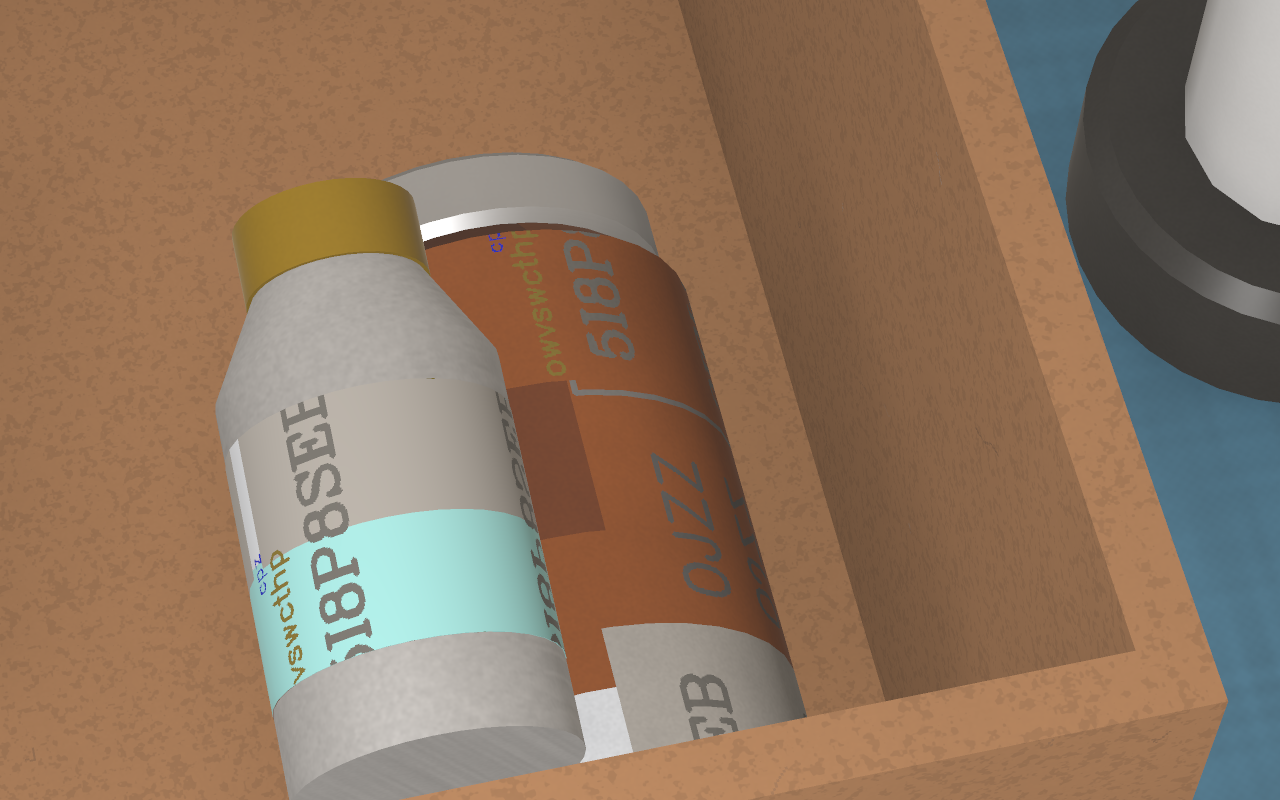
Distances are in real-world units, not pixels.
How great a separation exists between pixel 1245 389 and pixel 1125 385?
0.90 inches

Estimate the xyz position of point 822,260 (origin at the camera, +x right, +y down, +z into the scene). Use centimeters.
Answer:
(3.2, -2.5, 66.9)

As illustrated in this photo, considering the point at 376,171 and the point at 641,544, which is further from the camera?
the point at 376,171

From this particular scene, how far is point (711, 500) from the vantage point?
63.5 cm

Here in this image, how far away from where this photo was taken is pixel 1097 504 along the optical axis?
51.8 centimetres

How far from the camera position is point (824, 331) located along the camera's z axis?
679 mm

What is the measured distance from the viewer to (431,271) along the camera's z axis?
64.3cm

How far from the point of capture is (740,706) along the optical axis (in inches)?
24.03

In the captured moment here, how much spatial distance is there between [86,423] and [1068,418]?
24.9 cm

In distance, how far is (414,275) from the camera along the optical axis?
0.596m

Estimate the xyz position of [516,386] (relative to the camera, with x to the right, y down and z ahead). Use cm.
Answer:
(-2.1, -0.2, 63.1)

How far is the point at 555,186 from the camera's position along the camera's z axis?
0.659 meters

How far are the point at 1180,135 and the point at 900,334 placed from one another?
0.396 ft

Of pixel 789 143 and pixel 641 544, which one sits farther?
pixel 789 143

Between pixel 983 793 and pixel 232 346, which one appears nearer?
pixel 983 793

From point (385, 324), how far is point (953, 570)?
10.2 centimetres

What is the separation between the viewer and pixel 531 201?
65.5cm
